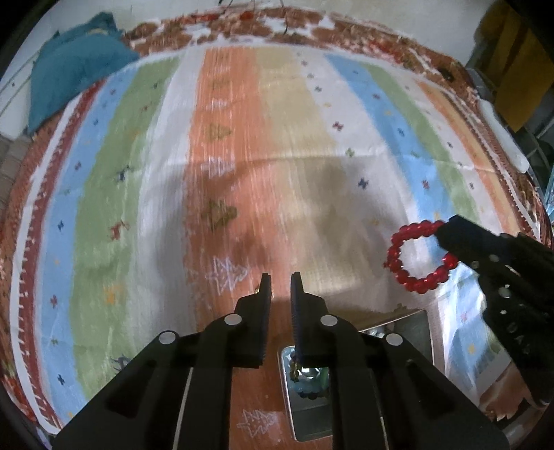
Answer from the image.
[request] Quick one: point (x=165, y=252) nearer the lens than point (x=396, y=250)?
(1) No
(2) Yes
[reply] (1) No
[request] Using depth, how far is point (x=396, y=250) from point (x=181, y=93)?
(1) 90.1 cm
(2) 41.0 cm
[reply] (2) 41.0 cm
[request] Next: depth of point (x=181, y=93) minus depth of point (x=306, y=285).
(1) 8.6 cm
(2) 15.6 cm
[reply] (1) 8.6 cm
